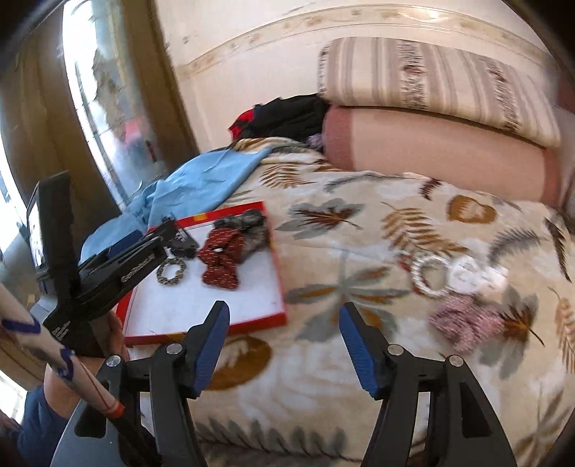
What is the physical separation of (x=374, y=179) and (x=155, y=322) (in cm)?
54.8

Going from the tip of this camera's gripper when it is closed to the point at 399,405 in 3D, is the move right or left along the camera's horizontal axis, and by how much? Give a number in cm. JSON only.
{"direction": "right", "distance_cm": 3.4}

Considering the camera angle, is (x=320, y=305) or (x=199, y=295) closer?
(x=320, y=305)

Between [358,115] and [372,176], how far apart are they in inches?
7.49

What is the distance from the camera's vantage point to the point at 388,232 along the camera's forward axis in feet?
1.129

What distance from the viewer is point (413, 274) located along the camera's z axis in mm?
261

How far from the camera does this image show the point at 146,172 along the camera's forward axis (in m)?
0.955

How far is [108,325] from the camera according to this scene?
0.116m

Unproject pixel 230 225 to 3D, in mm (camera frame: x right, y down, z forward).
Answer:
(-86, -36, 349)

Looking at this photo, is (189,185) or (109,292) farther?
(189,185)

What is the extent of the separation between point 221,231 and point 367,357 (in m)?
0.286

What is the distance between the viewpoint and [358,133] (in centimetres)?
53.2

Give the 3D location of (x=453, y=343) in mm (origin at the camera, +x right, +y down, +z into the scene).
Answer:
(199, 113, 183)

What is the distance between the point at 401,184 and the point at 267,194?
32.6cm

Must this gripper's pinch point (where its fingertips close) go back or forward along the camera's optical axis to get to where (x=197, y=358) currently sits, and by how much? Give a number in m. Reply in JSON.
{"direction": "back", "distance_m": 0.058}

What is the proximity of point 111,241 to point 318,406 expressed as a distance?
51.1cm

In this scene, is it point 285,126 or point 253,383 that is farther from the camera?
point 285,126

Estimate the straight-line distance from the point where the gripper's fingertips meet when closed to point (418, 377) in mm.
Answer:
86

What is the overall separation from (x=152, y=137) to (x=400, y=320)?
1276 millimetres

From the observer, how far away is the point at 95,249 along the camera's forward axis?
1.355 feet

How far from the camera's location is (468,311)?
17.5 cm

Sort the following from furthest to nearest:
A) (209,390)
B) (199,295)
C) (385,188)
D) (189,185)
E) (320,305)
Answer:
1. (189,185)
2. (385,188)
3. (199,295)
4. (320,305)
5. (209,390)

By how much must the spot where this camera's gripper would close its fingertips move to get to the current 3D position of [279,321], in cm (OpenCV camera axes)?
(-0.6, 4.9, 11.8)

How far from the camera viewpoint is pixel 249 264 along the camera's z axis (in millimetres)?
340

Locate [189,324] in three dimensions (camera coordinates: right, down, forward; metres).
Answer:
(-0.126, 0.104, 0.266)

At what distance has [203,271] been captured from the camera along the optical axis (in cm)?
33.7

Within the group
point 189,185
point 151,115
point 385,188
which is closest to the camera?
point 385,188
